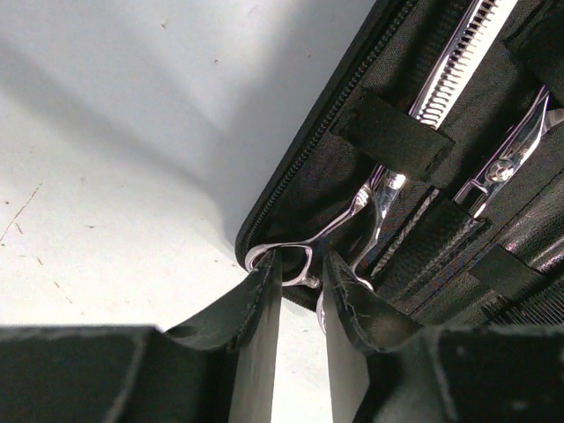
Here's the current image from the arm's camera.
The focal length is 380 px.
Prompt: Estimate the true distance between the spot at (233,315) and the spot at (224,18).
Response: 0.094 m.

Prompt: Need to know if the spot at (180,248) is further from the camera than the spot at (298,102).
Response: Yes.

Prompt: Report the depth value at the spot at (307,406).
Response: 0.235 m.

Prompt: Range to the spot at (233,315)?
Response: 0.083 m.

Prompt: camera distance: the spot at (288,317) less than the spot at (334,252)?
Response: No.

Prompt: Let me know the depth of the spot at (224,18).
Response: 0.123 m.

